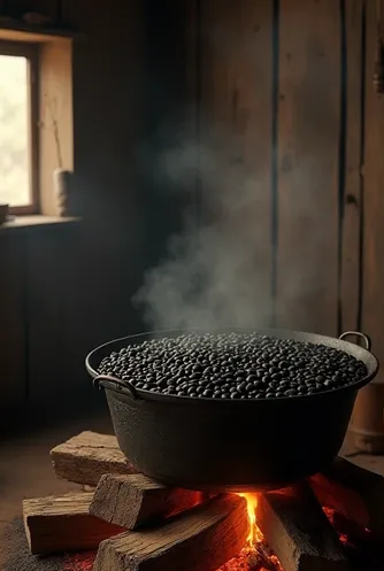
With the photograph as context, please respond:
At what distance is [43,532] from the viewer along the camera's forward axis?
330cm

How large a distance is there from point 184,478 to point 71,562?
56cm

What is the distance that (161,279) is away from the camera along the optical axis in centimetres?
566

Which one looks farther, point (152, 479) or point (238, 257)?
point (238, 257)

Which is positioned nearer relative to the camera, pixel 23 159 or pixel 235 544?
pixel 235 544

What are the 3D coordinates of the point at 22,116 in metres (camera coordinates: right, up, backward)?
(-0.90, 0.90, -5.11)

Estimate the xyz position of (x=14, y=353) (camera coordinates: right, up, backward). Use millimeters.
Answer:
(-918, -351, -4976)

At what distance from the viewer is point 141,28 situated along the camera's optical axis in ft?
18.1

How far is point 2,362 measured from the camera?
4.92 meters

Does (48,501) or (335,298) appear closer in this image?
(48,501)

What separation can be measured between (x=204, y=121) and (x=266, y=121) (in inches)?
16.4

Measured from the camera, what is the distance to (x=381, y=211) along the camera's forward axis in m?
4.73

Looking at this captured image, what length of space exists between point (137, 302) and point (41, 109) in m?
1.25

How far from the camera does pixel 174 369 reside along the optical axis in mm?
3152

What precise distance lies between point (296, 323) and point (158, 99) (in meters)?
1.55

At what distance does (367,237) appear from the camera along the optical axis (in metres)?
4.80

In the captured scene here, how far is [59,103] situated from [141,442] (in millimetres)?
2568

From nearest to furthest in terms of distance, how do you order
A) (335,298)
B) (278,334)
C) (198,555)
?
(198,555) < (278,334) < (335,298)

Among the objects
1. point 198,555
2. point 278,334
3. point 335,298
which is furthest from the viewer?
point 335,298

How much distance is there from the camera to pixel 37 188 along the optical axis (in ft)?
17.3

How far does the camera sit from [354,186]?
481cm

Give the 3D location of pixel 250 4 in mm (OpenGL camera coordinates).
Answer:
(310, 1502, -5118)

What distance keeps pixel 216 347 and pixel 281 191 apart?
1844 mm
